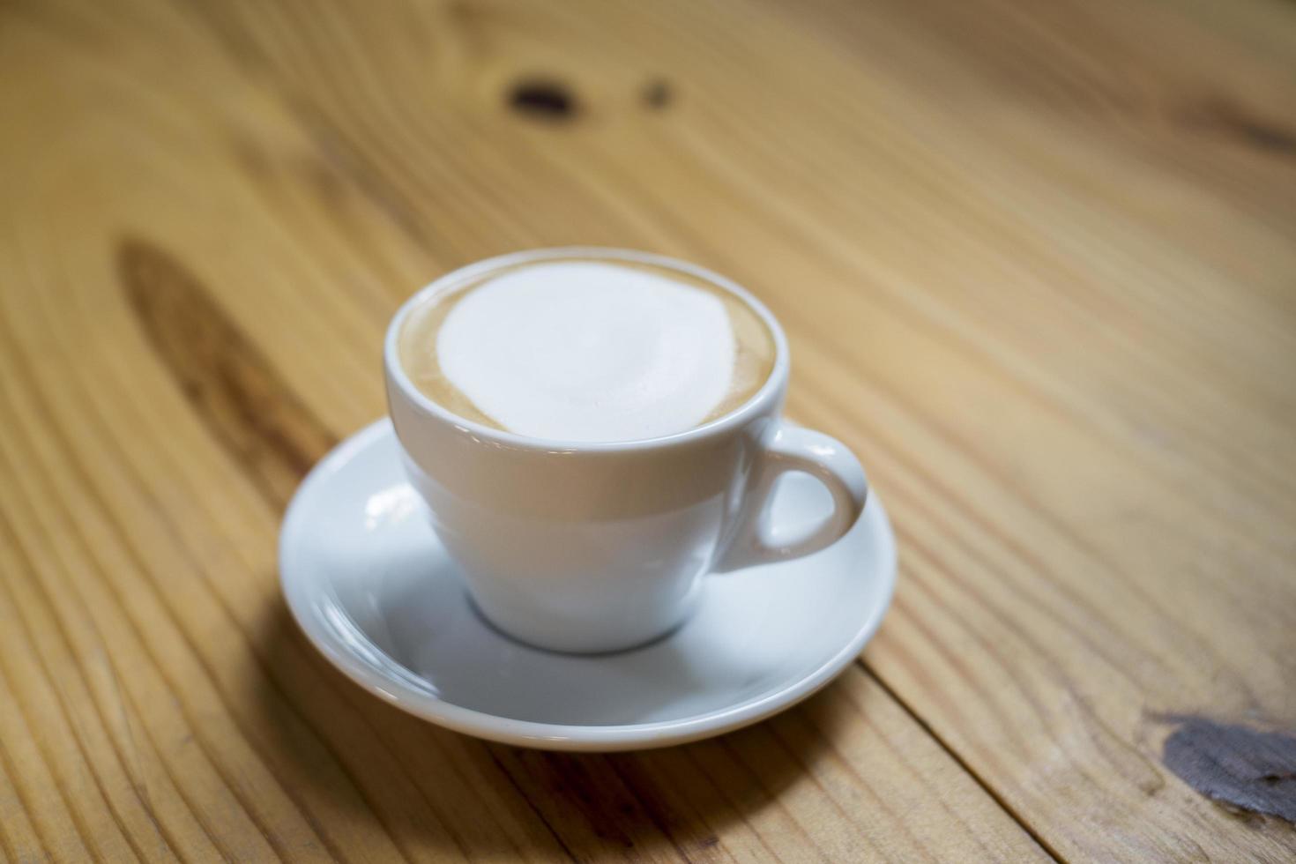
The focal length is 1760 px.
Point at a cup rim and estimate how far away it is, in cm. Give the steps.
Location: (569, 444)
Opposite edges: (386, 344), (787, 359)
Size in the image = √((787 - 386)² + (359 - 344)²) = 401 px
Actual size ≈ 9.1 cm
Depth = focal length · actual size / size in the image = 1760 · 9.1 / 401 = 39.9 cm
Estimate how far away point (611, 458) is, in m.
0.377
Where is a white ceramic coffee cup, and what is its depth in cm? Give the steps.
Location: (609, 496)
Opposite edges: (411, 480), (862, 504)
Size in the image = √((862 - 411)² + (504 - 480)²) = 452 px
Actual size ≈ 10.2 cm
Depth = focal length · actual size / size in the image = 1760 · 10.2 / 452 = 39.7 cm
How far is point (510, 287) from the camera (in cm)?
43.5
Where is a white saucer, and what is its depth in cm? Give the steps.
Location: (554, 695)
Opposite edges: (284, 591), (860, 648)
Size in the image = √((860 - 284)² + (648 - 591)²) = 579 px
Actual size ≈ 13.7 cm
Depth = focal length · actual size / size in the image = 1760 · 13.7 / 579 = 41.6 cm
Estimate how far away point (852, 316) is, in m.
0.573
